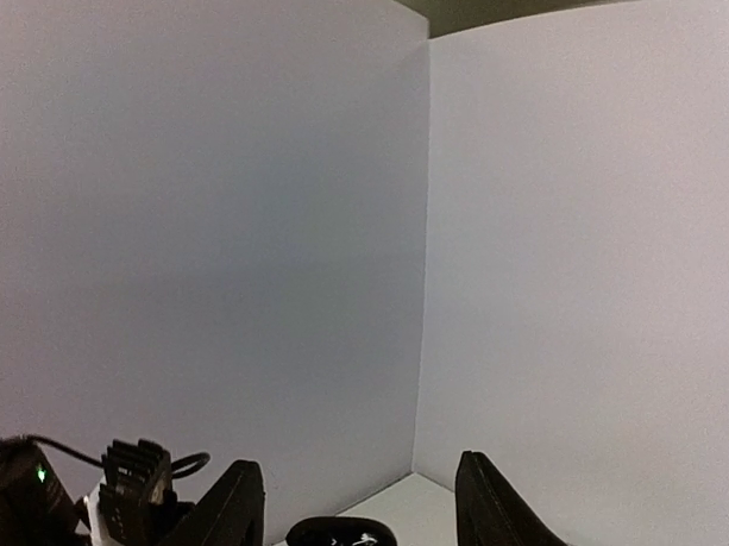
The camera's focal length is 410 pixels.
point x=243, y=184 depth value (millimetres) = 510
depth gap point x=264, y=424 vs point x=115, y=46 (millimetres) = 216
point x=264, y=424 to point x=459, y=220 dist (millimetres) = 477
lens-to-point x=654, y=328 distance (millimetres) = 478
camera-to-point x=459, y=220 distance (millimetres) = 719
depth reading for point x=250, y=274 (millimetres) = 535
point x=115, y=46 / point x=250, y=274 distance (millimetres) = 342
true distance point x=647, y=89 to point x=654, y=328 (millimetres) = 340
